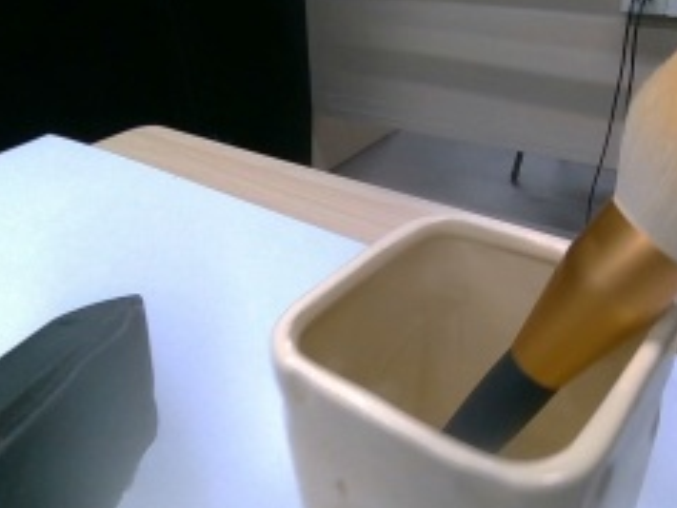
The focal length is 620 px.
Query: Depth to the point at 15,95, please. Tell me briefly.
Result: 4.4 ft or so.
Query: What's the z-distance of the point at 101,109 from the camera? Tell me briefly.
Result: It's roughly 4.9 ft from the lens.
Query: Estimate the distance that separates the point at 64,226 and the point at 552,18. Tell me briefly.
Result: Somewhere around 3.8 ft.
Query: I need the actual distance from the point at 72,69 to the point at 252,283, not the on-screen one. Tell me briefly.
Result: Estimated: 4.1 ft.
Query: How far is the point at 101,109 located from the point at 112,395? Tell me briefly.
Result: Somewhere around 5.1 ft.
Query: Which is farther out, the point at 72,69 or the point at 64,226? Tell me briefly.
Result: The point at 72,69, it's more distant.
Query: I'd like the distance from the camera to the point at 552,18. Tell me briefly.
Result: 4.2 ft.
